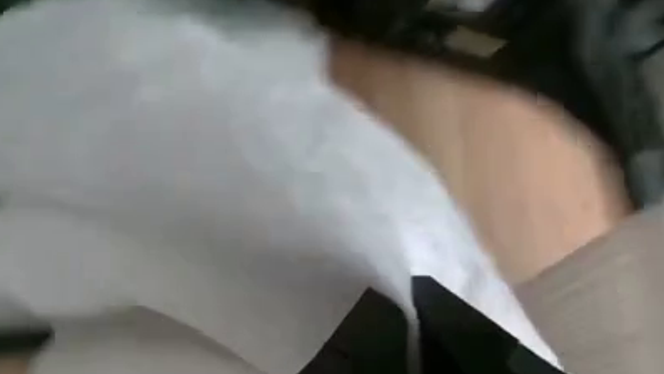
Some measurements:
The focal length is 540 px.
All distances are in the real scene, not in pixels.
How far are point (339, 19) and point (401, 281) from each other? Reply in plain English. Answer: Approximately 385 millimeters.
How far is point (406, 104) from me, looking through this camera? Reply in plain English. Answer: Roughly 449 millimeters from the viewpoint.
Along the viewing direction, how far away is point (561, 294)? Reply in plain English. Answer: Maybe 251 millimeters.
Find the depth of point (339, 19). Reply in plain English. Answer: Looks like 452 millimeters.
